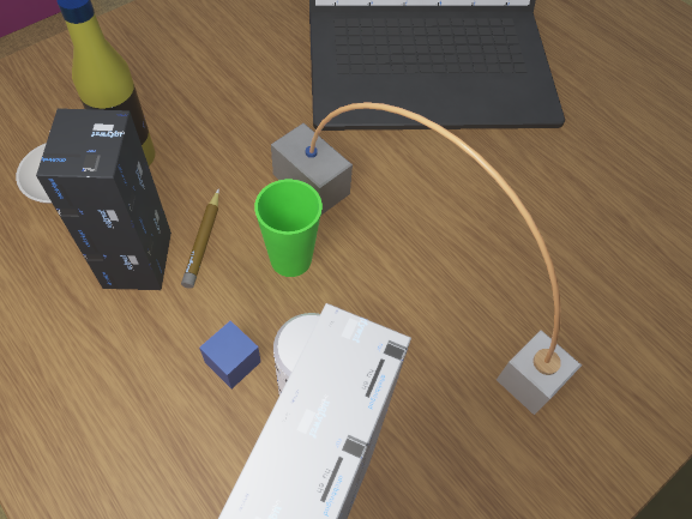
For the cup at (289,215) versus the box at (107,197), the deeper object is the cup.
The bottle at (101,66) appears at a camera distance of 65.7 cm.
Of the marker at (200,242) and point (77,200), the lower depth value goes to point (77,200).
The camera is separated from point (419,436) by 64.2 cm.
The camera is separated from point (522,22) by 95.0 cm.
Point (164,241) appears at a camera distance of 72.0 cm.
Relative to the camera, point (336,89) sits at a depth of 86.4 cm.
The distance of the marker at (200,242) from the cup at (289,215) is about 10.9 cm.
